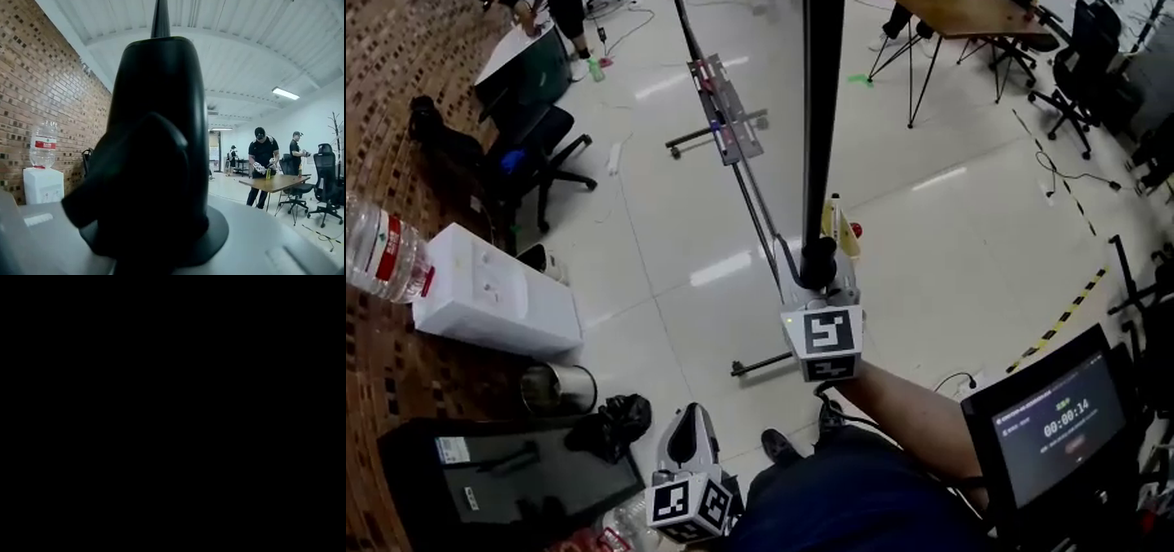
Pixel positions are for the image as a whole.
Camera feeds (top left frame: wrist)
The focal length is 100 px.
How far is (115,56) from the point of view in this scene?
1429 millimetres

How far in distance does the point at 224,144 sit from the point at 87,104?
5.65 metres

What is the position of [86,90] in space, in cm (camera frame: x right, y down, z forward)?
(-127.0, -73.2, 119.9)

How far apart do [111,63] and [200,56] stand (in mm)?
1656

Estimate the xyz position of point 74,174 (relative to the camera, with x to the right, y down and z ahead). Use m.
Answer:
(-1.313, 0.520, 1.036)

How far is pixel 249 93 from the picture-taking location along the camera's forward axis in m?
2.62

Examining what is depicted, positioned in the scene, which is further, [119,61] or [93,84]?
[119,61]

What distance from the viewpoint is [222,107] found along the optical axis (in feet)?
11.75

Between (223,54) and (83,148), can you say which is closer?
(83,148)

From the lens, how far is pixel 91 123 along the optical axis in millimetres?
1433

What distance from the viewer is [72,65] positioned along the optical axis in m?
0.83

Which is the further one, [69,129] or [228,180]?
[228,180]

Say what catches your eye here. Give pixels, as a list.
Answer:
- black corner cap [159,156]

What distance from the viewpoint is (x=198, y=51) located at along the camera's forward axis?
1.49m

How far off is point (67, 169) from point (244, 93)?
4.15 meters

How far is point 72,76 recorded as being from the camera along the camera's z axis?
0.87m

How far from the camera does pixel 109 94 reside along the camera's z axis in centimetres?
189.6

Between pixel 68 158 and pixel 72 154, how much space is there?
79mm
